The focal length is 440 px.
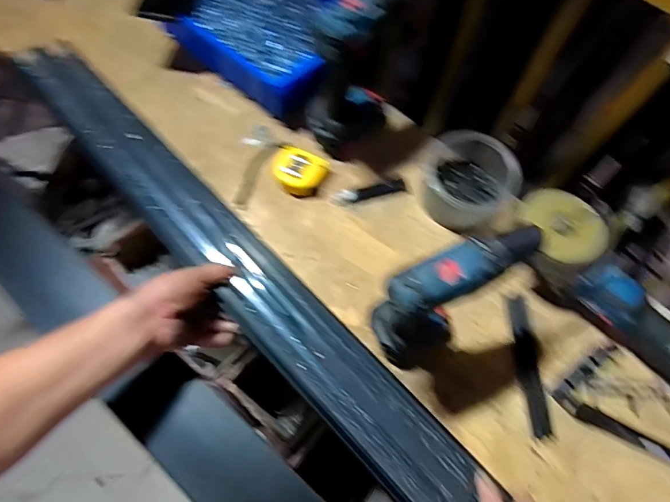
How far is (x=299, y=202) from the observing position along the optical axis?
0.627 m

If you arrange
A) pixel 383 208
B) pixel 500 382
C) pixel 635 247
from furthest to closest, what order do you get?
pixel 635 247 > pixel 383 208 > pixel 500 382

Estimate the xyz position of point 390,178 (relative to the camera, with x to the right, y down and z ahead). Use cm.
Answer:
(8.1, -10.7, 64.9)

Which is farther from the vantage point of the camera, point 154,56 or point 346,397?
point 154,56

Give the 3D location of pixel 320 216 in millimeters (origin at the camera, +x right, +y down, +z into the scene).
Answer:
(-20, -49, 623)

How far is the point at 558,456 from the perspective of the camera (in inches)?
20.56

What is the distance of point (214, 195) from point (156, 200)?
0.075m

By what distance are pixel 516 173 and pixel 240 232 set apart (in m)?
0.370

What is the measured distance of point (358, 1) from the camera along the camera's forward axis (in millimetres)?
467

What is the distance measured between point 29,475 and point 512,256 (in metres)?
1.531

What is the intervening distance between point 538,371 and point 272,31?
2.033 ft

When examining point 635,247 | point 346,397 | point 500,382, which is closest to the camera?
point 346,397

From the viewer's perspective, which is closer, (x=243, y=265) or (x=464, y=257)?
(x=464, y=257)

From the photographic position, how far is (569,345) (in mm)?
566

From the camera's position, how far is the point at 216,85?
699mm

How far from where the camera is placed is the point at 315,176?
62.6 centimetres

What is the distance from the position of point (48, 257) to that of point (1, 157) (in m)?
0.421

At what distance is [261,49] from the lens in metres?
0.671

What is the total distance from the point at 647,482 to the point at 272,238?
53.2 cm

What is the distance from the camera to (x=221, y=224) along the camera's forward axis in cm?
57.8

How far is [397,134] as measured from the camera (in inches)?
27.58

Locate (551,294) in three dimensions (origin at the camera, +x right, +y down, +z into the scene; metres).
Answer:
(0.292, 0.058, 0.599)

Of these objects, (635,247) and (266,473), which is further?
(635,247)
